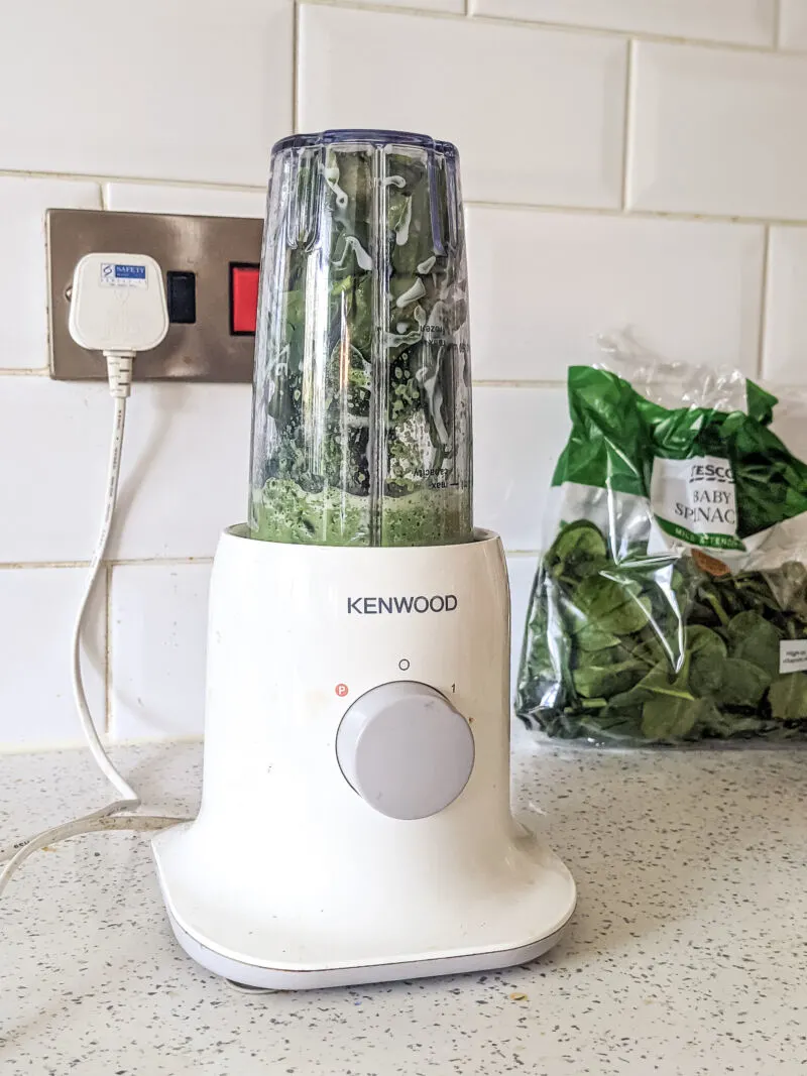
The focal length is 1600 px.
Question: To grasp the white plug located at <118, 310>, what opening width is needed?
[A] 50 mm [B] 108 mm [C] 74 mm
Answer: [A]

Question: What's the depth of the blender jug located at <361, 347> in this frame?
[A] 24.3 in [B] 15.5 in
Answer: [A]

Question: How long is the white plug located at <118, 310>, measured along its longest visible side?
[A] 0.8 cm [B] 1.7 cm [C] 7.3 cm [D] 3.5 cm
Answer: [C]

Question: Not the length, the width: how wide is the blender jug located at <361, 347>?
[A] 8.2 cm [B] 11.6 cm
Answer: [A]

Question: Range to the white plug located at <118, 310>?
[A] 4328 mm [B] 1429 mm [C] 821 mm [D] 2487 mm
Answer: [C]

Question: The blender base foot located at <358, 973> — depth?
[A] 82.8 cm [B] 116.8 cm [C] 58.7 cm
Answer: [C]

